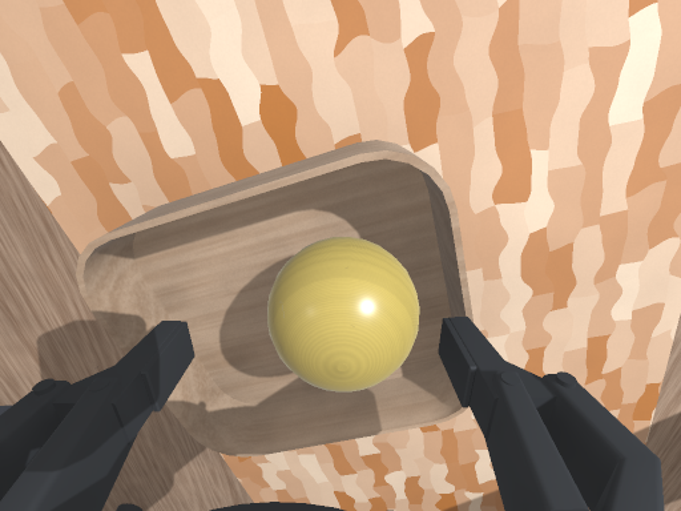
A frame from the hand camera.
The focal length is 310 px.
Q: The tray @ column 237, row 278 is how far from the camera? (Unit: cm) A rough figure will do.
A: I'd say 15 cm.
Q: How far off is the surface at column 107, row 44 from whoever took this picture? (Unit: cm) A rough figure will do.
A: Roughly 11 cm from the viewpoint.
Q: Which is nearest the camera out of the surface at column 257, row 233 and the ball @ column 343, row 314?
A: That would be the ball @ column 343, row 314.
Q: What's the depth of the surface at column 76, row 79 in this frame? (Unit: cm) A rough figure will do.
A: That's 11 cm.
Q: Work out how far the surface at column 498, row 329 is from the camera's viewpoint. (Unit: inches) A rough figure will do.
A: About 6 in.
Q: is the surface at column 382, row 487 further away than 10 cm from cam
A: Yes
